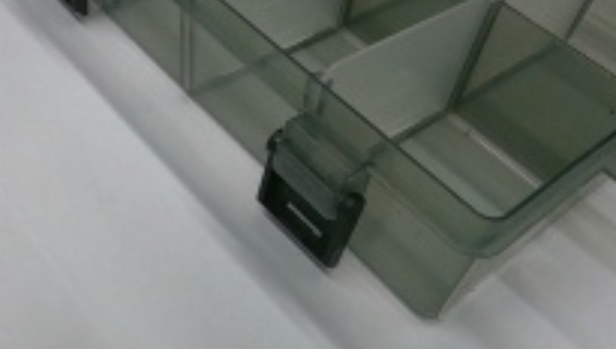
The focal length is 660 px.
Query: Say the depth of pixel [563, 269]. Roughly is fine.
Result: 175 mm
Query: Checking: how far is pixel [61, 28] from my camera right now? Roughly is fine.
Result: 206 mm
Query: Tell me the distance from the viewpoint to pixel [359, 7]. Roughly is fine.
Result: 217 mm
Query: How far away from the viewer does pixel [470, 347] sit? Roughly is fine.
Result: 154 mm
Query: Okay, pixel [614, 88] versus pixel [536, 1]: which one's closer to the camera?
Result: pixel [614, 88]
Query: what's the real distance pixel [359, 7] to pixel [178, 13]
Roughly is fine.
Result: 67 mm
Query: Determine whether pixel [178, 13] is located at a distance greater than 300 mm from the camera. Return a boolean.
Result: false
